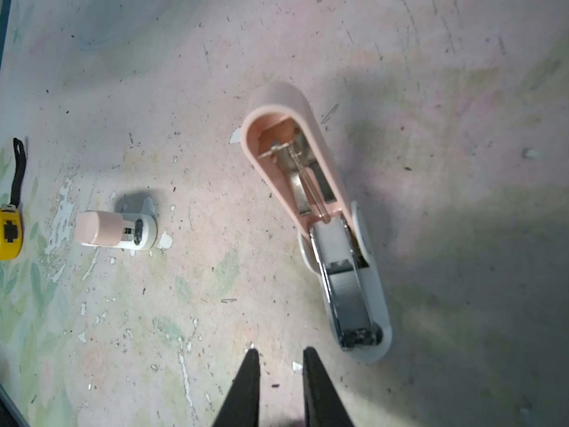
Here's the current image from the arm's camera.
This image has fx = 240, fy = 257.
1. what depth is the point at 164,375 at
Give it in cm. No need to be exact.
Around 17 cm.
2. Relative to the camera, is the point at 8,169 farther off than the point at 439,284? True or false?
True.
3. Which of the point at 176,352 and the point at 371,119 is the camera farther from?
The point at 176,352.
